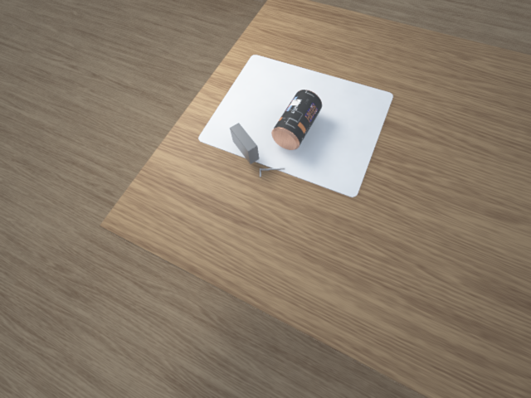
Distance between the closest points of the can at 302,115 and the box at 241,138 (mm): 45
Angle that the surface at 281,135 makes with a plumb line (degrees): 1
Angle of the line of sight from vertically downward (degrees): 25
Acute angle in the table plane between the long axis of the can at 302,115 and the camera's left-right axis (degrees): 61
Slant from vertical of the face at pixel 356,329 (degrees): 90
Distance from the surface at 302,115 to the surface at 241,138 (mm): 132
